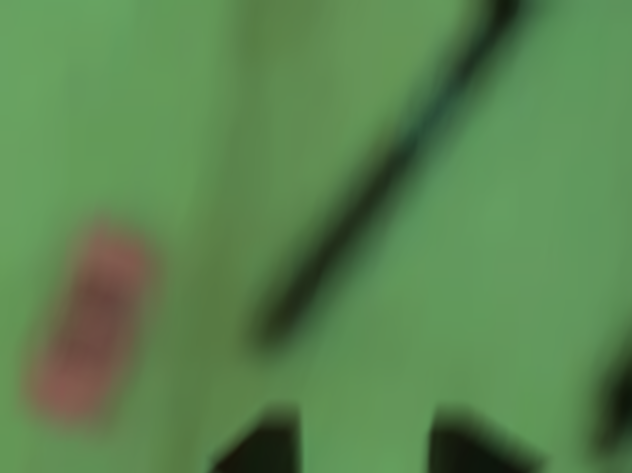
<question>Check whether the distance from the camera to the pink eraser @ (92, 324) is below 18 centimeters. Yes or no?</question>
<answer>no</answer>
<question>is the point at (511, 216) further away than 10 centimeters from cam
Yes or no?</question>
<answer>yes</answer>
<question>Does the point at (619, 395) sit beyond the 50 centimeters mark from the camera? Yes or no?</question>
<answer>no</answer>
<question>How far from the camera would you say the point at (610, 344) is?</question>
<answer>around 23.6 centimeters</answer>
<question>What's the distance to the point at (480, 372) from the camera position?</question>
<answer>around 23.4 centimeters</answer>
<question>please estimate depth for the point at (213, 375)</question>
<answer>around 23.0 centimeters</answer>
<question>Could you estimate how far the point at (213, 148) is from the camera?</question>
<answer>around 23.3 centimeters</answer>
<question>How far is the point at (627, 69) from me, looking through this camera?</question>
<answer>around 23.9 centimeters</answer>
